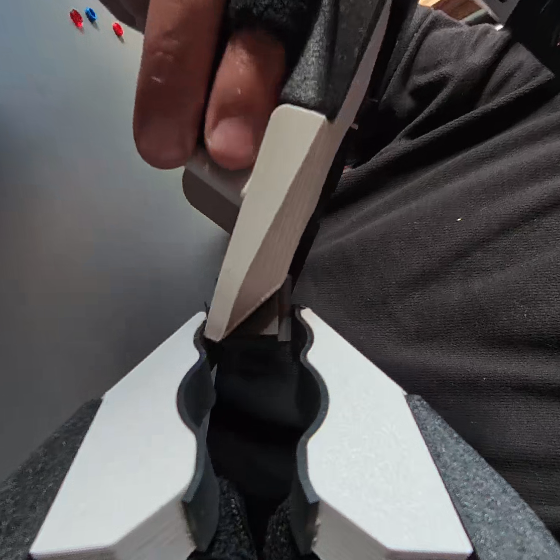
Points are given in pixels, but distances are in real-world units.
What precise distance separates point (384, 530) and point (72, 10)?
1.155 ft

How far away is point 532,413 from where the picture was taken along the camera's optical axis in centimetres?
23.7

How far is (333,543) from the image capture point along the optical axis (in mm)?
63

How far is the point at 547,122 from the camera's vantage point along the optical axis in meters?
0.306

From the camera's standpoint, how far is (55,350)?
182 millimetres

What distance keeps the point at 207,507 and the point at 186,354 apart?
1.76 inches

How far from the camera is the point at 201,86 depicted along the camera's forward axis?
116 mm

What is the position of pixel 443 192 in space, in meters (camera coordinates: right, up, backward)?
(0.112, 0.055, -0.304)

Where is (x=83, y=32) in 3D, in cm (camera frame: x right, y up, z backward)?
(-13.3, 15.8, -30.0)

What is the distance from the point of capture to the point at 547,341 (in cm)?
24.6

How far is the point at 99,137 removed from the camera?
10.73 inches

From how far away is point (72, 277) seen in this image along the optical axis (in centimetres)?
20.7

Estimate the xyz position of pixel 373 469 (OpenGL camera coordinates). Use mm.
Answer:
(18, -37, -72)

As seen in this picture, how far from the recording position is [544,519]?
8.43 inches
